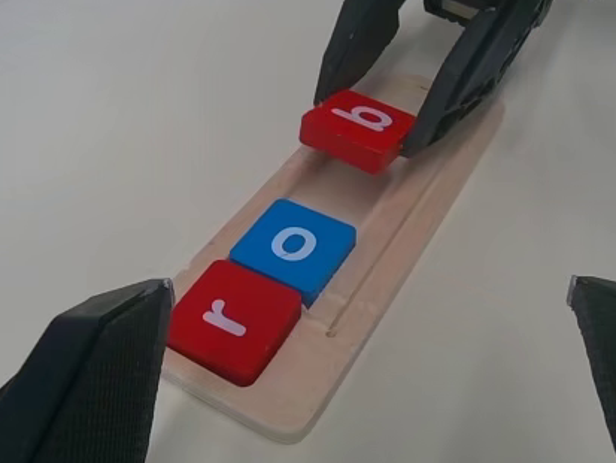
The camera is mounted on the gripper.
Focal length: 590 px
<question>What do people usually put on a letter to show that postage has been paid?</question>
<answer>A postage stamp</answer>
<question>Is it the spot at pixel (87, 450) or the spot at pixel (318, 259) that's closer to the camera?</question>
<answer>the spot at pixel (87, 450)</answer>
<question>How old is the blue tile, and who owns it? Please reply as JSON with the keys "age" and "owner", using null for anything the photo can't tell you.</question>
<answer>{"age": null, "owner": null}</answer>
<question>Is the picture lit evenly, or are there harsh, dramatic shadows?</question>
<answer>Fairly even, soft lighting</answer>
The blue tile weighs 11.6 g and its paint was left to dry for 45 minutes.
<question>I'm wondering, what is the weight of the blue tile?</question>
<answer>11.6 g</answer>
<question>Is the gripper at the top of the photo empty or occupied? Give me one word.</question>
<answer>Occupied</answer>
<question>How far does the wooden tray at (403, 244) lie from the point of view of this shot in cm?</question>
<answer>19.7 centimetres</answer>
